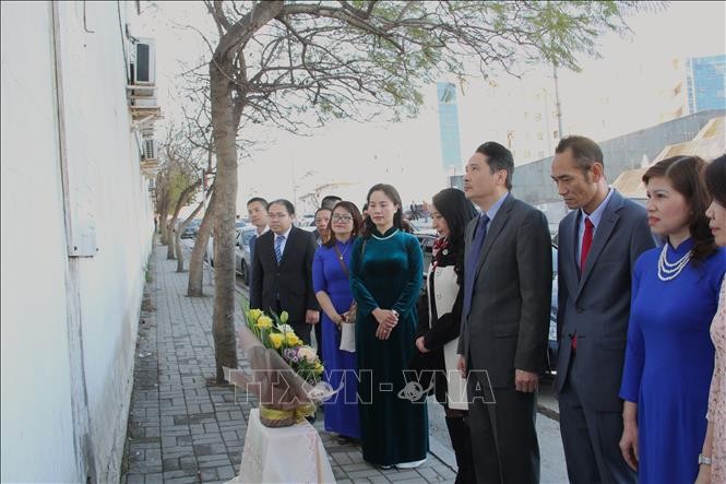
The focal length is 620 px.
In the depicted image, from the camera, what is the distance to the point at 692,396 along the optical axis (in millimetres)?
2422

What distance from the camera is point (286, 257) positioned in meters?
5.92

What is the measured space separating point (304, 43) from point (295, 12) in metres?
0.48

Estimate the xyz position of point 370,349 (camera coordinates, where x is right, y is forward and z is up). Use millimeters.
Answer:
(56, 4609, -790)

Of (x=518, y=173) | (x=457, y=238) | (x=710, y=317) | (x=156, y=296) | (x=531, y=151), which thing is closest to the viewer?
(x=710, y=317)

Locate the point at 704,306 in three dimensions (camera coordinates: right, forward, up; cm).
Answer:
(132, 241, -25)

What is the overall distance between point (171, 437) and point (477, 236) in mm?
3384

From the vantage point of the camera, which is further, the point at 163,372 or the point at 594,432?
the point at 163,372

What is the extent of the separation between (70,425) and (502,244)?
2247mm

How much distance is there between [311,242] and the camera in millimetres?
6027

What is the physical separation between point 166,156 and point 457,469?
21034 mm

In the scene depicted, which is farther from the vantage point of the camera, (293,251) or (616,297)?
(293,251)

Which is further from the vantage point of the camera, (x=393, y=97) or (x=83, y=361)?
(x=393, y=97)

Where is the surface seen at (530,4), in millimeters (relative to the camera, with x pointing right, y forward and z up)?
(1678, 6270, 2380)

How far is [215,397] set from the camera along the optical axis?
6645 millimetres

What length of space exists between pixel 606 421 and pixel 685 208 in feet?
3.38

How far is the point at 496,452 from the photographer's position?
3420 millimetres

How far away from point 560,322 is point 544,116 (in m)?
41.0

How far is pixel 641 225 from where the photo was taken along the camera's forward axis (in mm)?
2854

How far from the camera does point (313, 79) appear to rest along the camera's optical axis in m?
7.97

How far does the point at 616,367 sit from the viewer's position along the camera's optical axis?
9.32 feet

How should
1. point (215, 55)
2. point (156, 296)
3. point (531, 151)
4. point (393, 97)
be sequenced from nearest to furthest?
point (215, 55) → point (393, 97) → point (156, 296) → point (531, 151)

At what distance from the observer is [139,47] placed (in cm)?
1023
